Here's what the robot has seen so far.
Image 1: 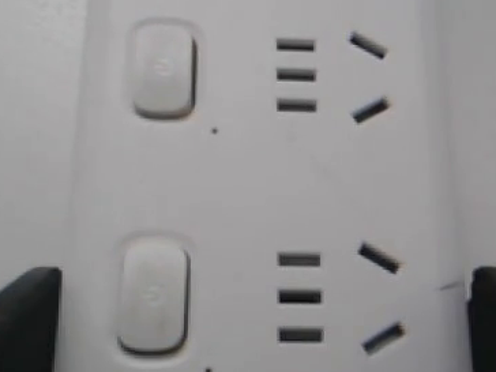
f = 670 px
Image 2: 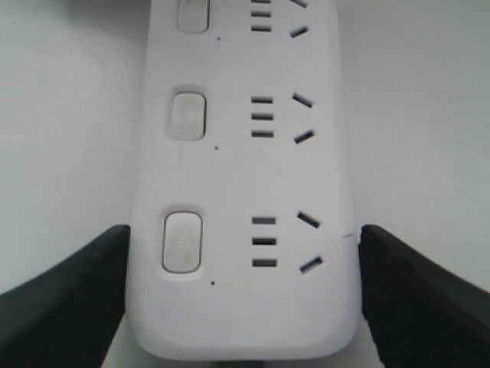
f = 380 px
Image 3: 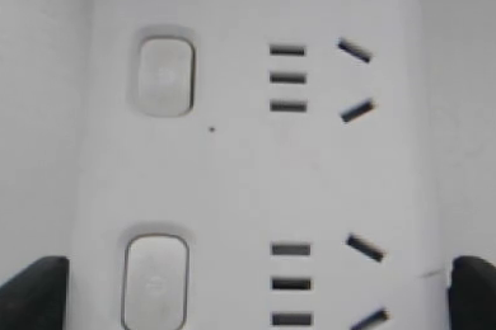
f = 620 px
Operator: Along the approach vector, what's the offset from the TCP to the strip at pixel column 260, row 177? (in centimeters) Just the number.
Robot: 1.1
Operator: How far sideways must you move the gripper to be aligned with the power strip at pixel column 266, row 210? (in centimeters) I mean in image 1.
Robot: 0.1 to the left
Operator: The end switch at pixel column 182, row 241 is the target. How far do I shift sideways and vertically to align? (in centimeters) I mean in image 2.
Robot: 2.0 to the left, 1.1 up
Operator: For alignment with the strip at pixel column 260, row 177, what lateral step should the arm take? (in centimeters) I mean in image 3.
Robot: 0.1 to the left
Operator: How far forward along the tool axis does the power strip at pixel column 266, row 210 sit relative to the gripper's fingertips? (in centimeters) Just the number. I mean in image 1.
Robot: 0.7
